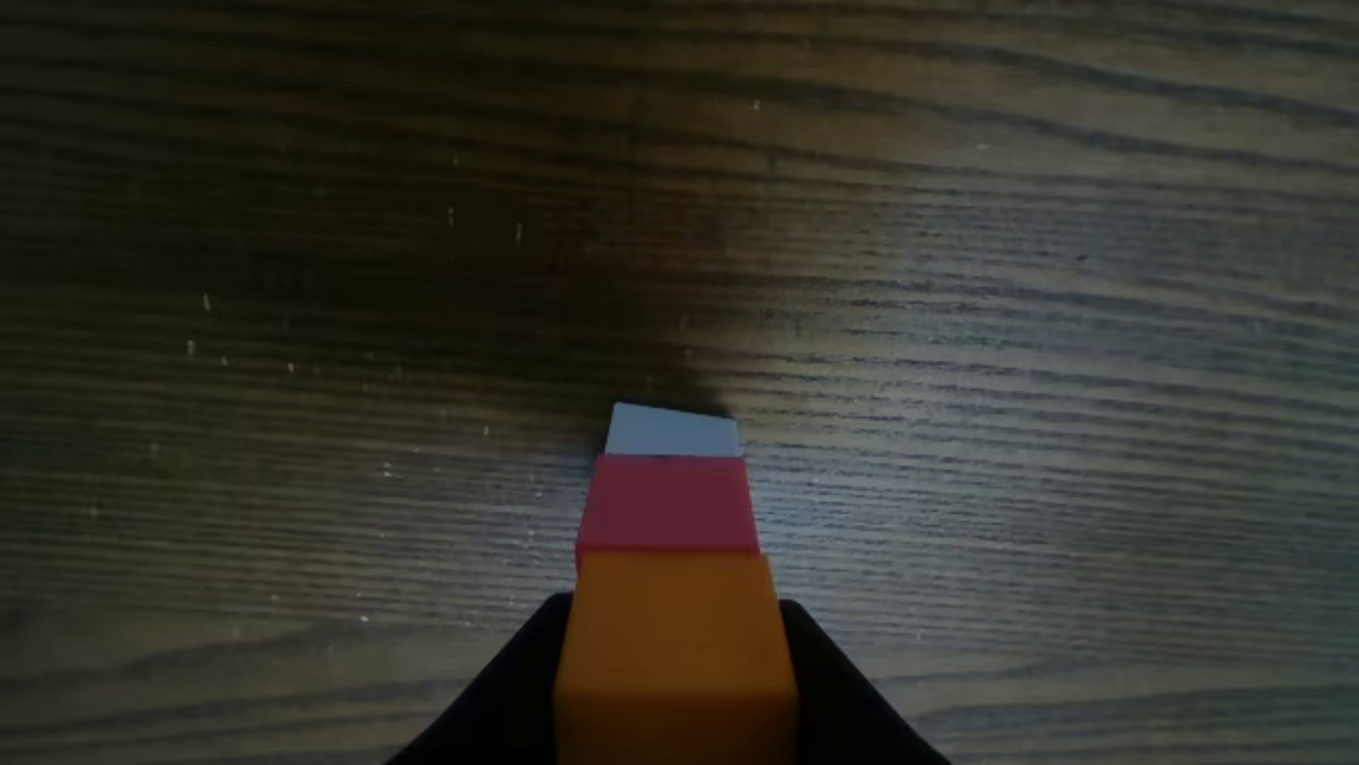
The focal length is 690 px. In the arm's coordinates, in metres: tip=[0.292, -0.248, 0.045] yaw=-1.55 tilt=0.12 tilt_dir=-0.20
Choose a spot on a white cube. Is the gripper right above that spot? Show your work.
White cube: pixel (674, 432)
Going straight down, the gripper lands at: (667, 462)
Gap right in the image ~ 0.001 m
Gap up in the image ~ 0.011 m
Image right, in the arm's axes = (cos(yaw), sin(yaw)) = (cos(-1.55), sin(-1.55)) = (0.021, -1.000)
Image up, in the arm's axes = (-sin(yaw), cos(yaw)) = (1.000, 0.021)
Move = gap right * image right + gap up * image up = 0.001 * (0.021, -1.000) + 0.011 * (1.000, 0.021) = (0.011, -0.001) m
Target = tip + move = (0.292, -0.248) + (0.011, -0.001) = (0.303, -0.249) m
Distance to move = sqrt(0.011**2 + (-0.001)**2) = 0.011 m
Lined up (within 0.02 m)? 0.011 < 0.02, so yes
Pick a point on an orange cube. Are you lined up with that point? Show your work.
Orange cube: pixel (674, 651)
Going straight down, the gripper lands at: (667, 462)
Gap right in the image ~ 0.000 m
Gap up in the image ~ 0.011 m, after correcting for the viewing angle (in raw pixels, the point is below the landing spot)
Image right, in the arm's axes = (cos(yaw), sin(yaw)) = (cos(-1.55), sin(-1.55)) = (0.021, -1.000)
Image up, in the arm's axes = (-sin(yaw), cos(yaw)) = (1.000, 0.021)
Move = gap right * image right + gap up * image up = 0.000 * (0.021, -1.000) + 0.011 * (1.000, 0.021) = (0.011, 0.000) m
Target = tip + move = (0.292, -0.248) + (0.011, 0.000) = (0.303, -0.248) m
Distance to move = sqrt(0.011**2 + 0.000**2) = 0.011 m
Lined up (within 0.02 m)? 0.011 < 0.02, so yes
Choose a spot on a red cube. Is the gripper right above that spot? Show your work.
Red cube: pixel (667, 506)
Going straight down, the gripper lands at: (667, 462)
Gap right in the image ~ -0.001 m
Gap up in the image ~ 0.012 m, after correcting for the viewing angle (in raw pixels, the point is below the landing spot)
Image right, in the arm's axes = (cos(yaw), sin(yaw)) = (cos(-1.55), sin(-1.55)) = (0.021, -1.000)
Image up, in the arm's axes = (-sin(yaw), cos(yaw)) = (1.000, 0.021)
Move = gap right * image right + gap up * image up = -0.001 * (0.021, -1.000) + 0.012 * (1.000, 0.021) = (0.012, 0.001) m
Target = tip + move = (0.292, -0.248) + (0.012, 0.001) = (0.304, -0.247) m
Distance to move = sqrt(0.012**2 + 0.001**2) = 0.012 m
Lined up (within 0.02 m)? 0.012 < 0.02, so yes
